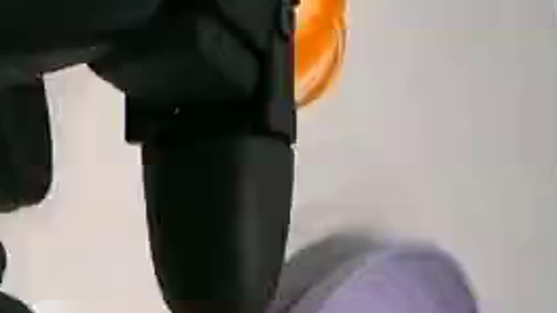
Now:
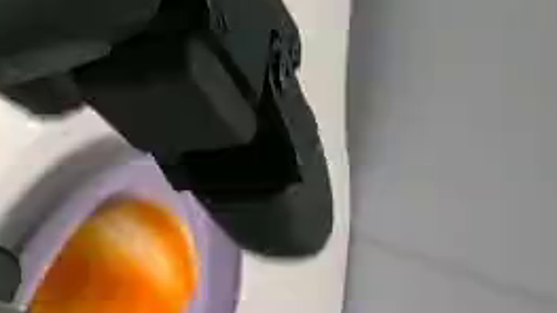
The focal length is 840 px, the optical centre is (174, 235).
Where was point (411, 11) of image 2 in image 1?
out of view
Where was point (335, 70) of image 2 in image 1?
[554, 155]
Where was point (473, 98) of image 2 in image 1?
out of view
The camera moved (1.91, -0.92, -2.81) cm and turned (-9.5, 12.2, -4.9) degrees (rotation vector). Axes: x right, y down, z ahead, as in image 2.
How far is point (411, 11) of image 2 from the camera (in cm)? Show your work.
Match in image 1: out of view, so can't triangulate
Depth by eye ≈ 53.0 cm
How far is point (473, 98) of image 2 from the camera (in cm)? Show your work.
Match in image 1: out of view, so can't triangulate
Depth by eye ≈ 53.6 cm
